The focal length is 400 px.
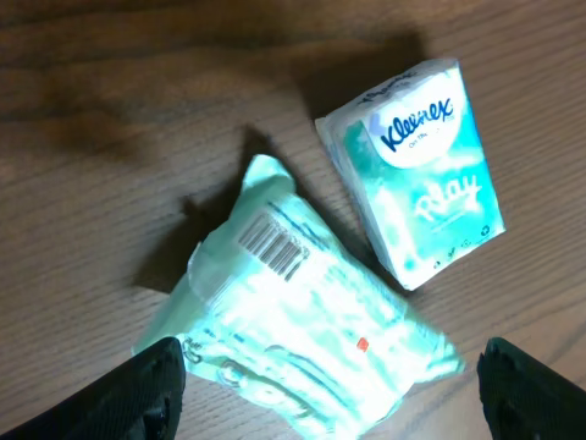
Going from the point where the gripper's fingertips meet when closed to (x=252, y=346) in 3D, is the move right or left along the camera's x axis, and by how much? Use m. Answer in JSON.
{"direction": "left", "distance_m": 0.021}

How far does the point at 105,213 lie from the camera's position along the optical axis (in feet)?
0.48

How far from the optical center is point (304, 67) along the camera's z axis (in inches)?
5.75

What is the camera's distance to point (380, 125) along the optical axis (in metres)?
0.13

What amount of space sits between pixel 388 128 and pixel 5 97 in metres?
0.12

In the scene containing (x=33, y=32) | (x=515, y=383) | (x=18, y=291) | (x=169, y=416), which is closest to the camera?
(x=515, y=383)

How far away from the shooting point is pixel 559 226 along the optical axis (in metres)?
0.20

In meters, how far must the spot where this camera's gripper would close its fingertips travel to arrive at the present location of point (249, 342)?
0.04

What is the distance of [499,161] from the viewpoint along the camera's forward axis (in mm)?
177

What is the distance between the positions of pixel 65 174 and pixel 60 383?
0.08 meters

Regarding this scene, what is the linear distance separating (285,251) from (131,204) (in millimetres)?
59

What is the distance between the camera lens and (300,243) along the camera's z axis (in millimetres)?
136

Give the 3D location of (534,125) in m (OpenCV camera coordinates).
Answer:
(0.113, -0.044, 0.175)

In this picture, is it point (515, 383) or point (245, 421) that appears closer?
point (515, 383)

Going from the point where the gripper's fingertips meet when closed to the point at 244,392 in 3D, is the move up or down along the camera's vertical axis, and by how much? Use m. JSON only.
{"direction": "down", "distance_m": 0.024}

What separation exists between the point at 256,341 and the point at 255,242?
0.03 meters

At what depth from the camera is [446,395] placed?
219 millimetres

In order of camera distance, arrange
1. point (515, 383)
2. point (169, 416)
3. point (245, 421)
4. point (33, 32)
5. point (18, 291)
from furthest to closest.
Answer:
point (245, 421)
point (18, 291)
point (33, 32)
point (169, 416)
point (515, 383)

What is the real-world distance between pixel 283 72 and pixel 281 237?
2.38 inches

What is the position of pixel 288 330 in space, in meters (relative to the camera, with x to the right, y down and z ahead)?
(-0.001, 0.038, 0.136)

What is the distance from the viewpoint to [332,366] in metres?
0.14

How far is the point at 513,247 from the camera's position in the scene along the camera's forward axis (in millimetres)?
196

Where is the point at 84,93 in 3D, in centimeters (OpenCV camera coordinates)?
(-6.7, -4.1, 13.4)

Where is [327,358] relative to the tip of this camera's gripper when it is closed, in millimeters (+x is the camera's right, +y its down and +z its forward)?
(5, 16, 49)

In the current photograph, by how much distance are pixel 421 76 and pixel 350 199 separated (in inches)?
2.27

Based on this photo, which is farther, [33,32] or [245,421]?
[245,421]

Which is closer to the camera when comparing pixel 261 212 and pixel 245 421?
pixel 261 212
